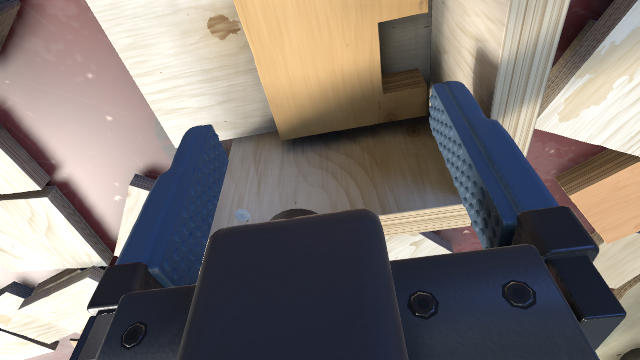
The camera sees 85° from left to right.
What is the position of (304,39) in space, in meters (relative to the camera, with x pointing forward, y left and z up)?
(0.152, 0.007, 0.062)

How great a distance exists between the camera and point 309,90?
16.9 cm

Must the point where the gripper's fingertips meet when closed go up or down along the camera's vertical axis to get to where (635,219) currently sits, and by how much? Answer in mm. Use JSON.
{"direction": "down", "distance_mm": 50}

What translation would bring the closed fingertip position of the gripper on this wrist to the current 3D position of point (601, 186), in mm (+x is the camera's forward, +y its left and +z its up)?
(110, -191, -24)

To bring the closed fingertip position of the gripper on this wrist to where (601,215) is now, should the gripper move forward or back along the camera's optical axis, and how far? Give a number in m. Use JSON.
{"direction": "forward", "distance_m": 0.132}

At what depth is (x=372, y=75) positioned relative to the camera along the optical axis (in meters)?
0.165

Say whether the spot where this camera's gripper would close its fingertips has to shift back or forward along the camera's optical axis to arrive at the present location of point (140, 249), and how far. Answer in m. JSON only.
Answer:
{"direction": "back", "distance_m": 0.041}

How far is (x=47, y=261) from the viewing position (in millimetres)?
298

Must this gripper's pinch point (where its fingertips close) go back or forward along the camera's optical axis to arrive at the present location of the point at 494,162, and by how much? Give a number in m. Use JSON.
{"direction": "back", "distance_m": 0.043}

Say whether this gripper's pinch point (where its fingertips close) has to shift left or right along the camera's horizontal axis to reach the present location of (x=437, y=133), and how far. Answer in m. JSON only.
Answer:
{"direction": "right", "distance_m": 0.038}

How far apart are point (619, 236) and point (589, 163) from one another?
3.20 inches

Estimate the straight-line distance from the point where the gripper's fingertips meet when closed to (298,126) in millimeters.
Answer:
59

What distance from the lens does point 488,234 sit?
0.271 feet

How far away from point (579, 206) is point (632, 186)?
0.108 ft

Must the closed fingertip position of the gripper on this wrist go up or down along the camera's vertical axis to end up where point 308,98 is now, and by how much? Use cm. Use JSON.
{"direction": "up", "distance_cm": 2.0}

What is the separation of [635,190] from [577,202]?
36mm

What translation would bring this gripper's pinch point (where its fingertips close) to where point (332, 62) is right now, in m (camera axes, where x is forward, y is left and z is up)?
(0.033, -0.005, 0.034)

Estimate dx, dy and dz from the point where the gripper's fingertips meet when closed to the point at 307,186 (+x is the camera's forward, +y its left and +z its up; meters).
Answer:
(0.044, 0.007, -0.023)

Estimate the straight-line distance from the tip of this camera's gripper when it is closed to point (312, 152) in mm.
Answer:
62

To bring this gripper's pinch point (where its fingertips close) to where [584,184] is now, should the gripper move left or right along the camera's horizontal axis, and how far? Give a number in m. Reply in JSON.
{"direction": "right", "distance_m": 0.181}
